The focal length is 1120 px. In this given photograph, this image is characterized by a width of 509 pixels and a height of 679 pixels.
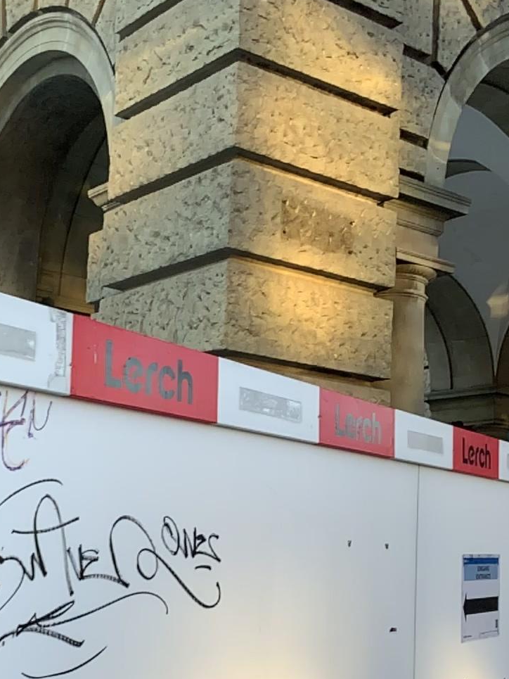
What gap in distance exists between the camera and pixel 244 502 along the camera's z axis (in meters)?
2.57

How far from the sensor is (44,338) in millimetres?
1930

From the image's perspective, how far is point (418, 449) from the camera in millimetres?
3413

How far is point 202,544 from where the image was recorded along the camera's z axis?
2.40 m

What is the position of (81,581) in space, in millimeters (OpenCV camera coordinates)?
(-317, 441, 2022)

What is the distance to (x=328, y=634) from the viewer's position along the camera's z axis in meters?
2.90

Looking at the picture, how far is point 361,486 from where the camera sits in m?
3.09

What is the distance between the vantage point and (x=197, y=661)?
2.36 m

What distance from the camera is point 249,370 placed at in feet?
8.57

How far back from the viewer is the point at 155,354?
228 cm
